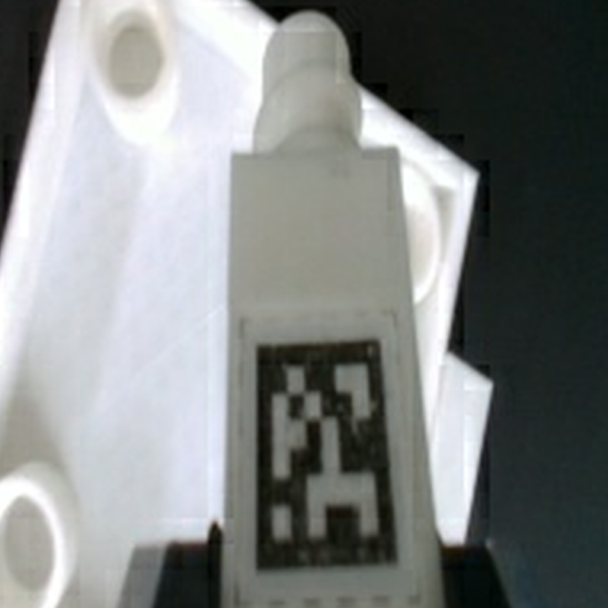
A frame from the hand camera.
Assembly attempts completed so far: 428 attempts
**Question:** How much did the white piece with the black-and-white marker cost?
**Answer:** Can't tell from the photo

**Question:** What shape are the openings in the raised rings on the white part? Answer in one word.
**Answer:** Round

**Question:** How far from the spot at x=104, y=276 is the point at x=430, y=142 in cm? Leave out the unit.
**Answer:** 14.7

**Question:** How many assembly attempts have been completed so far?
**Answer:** So far, 428 attempts have been completed.

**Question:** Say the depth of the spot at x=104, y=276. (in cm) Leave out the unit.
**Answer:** 20.7

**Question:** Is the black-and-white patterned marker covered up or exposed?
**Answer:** Exposed to view

